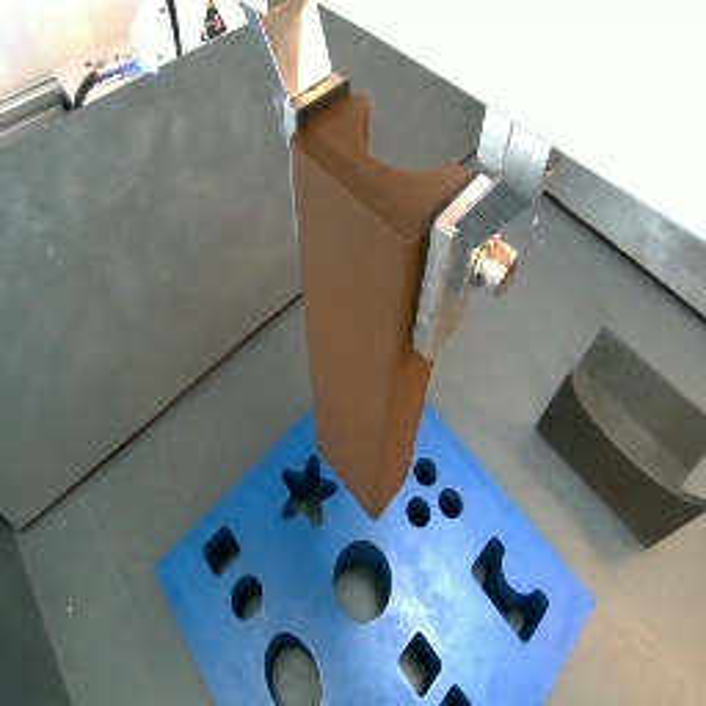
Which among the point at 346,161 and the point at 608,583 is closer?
the point at 346,161

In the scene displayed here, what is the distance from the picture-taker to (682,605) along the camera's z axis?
13.93 inches

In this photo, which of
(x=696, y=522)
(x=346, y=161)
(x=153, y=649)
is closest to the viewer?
(x=346, y=161)

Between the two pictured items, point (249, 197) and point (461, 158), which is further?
point (461, 158)

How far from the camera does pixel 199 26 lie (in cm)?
60.3

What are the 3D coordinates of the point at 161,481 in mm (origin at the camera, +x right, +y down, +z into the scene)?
(-167, 86, 393)

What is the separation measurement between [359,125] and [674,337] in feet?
1.630

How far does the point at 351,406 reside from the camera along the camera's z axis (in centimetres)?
18.0

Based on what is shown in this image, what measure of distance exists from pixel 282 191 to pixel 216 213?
74 mm

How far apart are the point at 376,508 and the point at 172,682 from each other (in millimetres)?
221

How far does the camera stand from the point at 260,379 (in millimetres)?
441

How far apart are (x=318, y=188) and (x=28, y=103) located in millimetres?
761

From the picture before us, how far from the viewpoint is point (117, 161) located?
1.252 ft

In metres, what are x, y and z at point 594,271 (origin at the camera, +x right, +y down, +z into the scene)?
(0.300, -0.076, 0.516)

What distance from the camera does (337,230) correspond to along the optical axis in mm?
131

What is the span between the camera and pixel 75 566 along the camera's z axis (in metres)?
0.358

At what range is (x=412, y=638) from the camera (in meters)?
0.302
